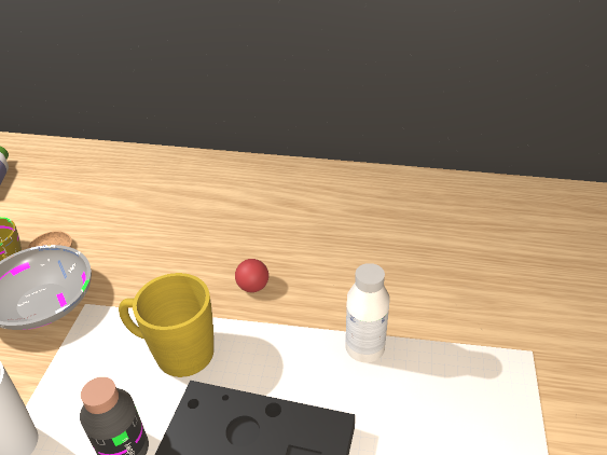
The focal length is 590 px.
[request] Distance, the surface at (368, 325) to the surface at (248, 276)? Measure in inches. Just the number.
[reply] 6.9
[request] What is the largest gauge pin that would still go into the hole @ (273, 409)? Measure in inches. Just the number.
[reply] 0.7
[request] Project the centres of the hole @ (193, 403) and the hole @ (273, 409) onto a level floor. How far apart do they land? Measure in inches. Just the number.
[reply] 3.2
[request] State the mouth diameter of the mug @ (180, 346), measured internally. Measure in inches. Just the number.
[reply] 2.8
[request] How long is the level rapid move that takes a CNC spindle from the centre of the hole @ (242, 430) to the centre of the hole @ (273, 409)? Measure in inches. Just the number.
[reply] 1.4
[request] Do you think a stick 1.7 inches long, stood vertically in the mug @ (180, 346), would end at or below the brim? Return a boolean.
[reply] True
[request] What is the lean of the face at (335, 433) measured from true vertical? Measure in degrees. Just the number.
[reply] 90
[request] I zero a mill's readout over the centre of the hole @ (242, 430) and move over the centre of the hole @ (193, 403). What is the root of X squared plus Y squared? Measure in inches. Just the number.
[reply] 2.4
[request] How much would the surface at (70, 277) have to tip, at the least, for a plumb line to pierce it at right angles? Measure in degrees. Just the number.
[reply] 34
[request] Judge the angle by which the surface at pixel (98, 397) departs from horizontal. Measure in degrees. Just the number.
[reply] 1
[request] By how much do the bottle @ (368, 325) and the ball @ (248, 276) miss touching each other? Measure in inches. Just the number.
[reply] 4.9
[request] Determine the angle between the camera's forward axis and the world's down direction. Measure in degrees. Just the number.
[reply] 49
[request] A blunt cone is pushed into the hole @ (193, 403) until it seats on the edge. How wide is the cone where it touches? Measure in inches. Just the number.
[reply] 0.5
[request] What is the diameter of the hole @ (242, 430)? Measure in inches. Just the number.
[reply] 1.3
